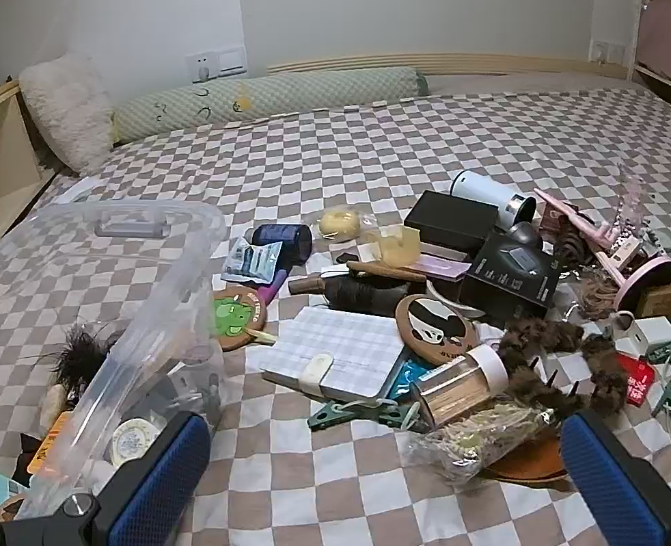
[INFO] relative depth pixel <79, 74> wrt pixel <193, 230> (cm): 53
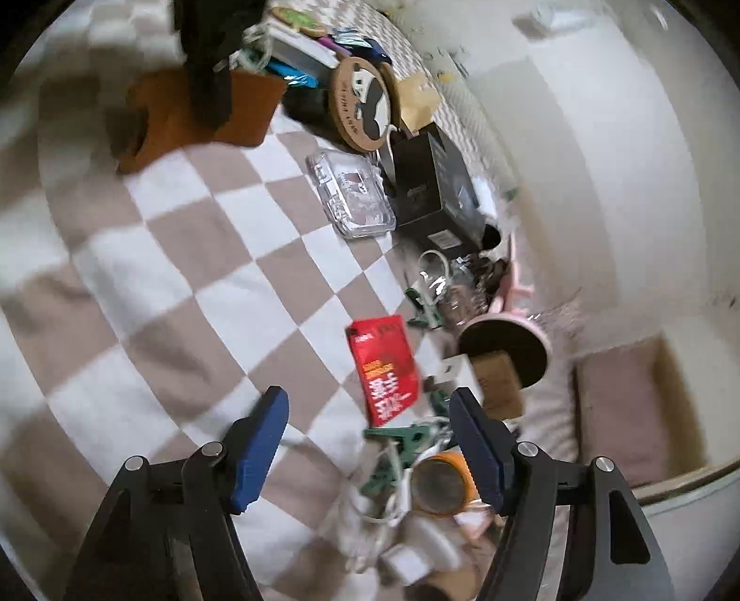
[INFO] relative depth pixel <445, 257> wrt pixel <410, 189> (cm): 5
